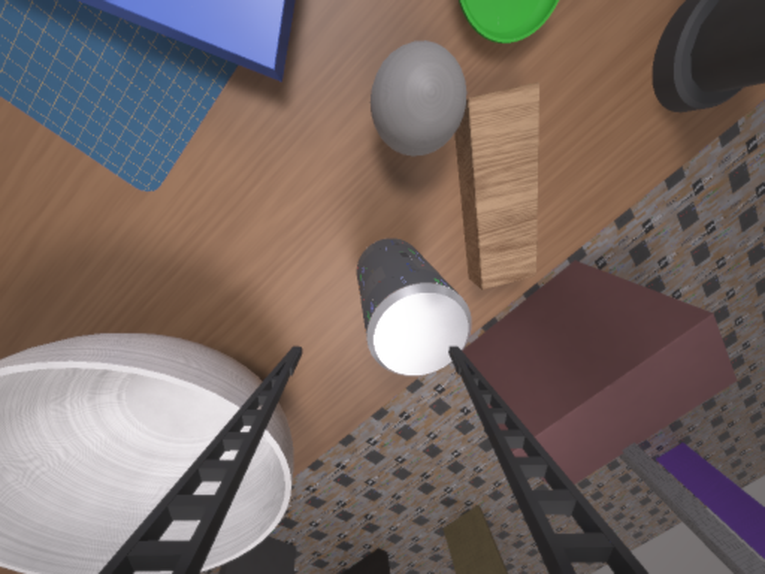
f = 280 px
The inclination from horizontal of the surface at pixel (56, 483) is 59 degrees.
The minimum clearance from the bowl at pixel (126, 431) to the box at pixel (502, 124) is 0.214 metres.
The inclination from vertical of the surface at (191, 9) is 90 degrees.
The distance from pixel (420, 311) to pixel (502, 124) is 0.162 metres.
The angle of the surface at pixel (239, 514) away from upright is 17 degrees.
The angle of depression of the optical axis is 66 degrees.
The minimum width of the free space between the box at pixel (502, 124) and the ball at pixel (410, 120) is 0.005 metres.
